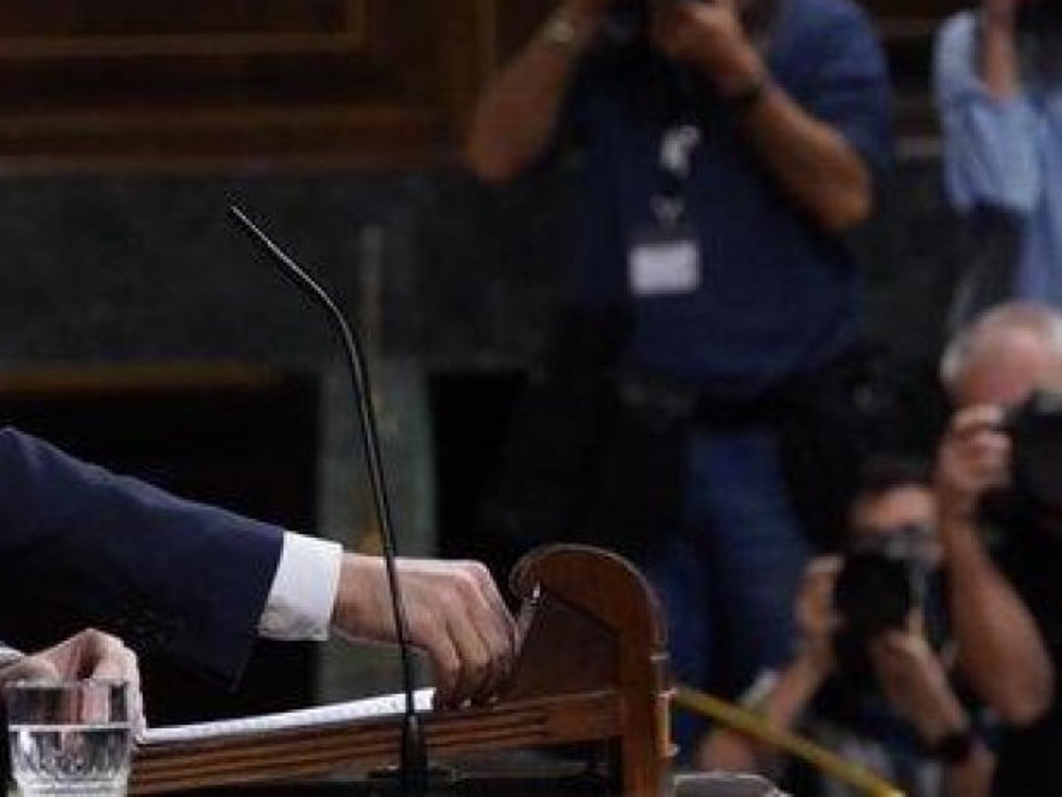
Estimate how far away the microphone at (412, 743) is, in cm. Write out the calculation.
Edges: (264, 229), (430, 796)
Real size across the line of sight ≈ 33.4 cm
Size in pixels = sqrt((430 - 264)^2 + (796 - 229)^2) = 591 px
Focal length ≈ 8900 px
Distance from the camera = focal length * real size / size in pixels = 8900 * 33.4 / 591 = 503.0 cm
